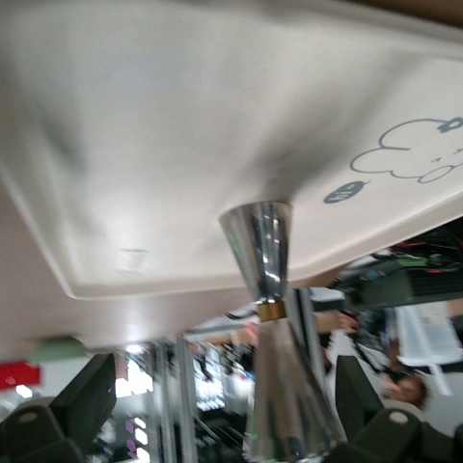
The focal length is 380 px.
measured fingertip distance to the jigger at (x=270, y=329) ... 32 mm
